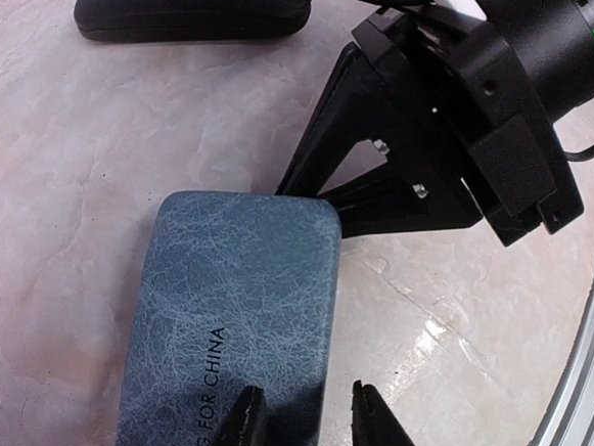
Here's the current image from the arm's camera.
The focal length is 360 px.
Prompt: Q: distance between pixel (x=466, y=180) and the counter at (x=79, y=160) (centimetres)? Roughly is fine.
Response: 18 centimetres

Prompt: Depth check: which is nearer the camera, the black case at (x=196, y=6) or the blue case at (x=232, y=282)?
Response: the blue case

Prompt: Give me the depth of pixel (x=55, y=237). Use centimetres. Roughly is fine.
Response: 15 centimetres

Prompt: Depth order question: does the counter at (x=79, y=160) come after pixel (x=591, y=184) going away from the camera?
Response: nope

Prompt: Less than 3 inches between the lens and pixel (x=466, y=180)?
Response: nope

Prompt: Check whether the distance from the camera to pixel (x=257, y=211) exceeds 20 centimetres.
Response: nope

